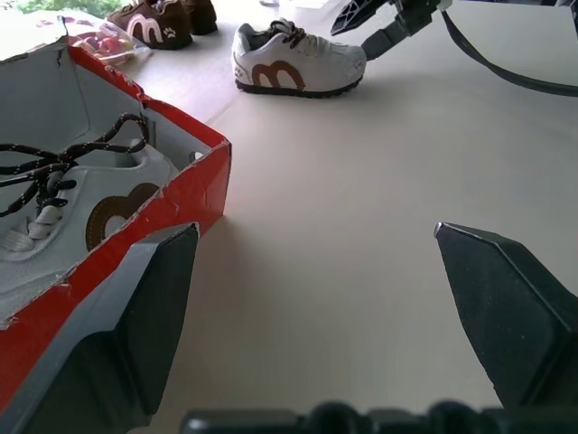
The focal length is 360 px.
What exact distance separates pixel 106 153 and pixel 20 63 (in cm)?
10.1

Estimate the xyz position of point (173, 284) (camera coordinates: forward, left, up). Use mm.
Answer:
(81, 26, -15)

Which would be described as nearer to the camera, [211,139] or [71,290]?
[71,290]

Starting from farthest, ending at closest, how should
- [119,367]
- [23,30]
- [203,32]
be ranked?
[203,32], [23,30], [119,367]

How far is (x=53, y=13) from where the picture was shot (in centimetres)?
50.2

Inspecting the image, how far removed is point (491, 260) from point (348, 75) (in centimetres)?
37.4

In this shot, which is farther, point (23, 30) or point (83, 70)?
point (23, 30)

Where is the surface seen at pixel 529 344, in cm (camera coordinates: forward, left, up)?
(6.5, -4.5, -2.3)

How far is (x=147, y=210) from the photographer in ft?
0.641

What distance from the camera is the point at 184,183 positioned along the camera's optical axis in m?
0.217

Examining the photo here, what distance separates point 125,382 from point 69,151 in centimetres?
19.4

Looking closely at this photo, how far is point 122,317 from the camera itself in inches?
2.38

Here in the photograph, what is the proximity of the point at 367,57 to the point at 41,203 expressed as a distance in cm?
37.9

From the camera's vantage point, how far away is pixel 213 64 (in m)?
0.501

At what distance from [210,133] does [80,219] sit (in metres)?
0.096

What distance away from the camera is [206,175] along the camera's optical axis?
0.232 meters

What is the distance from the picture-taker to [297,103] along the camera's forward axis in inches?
16.37

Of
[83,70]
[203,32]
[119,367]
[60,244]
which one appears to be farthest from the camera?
[203,32]

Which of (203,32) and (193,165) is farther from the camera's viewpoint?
(203,32)

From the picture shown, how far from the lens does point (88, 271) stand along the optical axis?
0.169 m

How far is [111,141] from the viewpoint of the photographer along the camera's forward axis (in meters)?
0.251

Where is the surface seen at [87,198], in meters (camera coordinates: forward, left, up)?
(0.208, 0.119, 0.012)

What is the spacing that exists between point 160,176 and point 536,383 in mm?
223
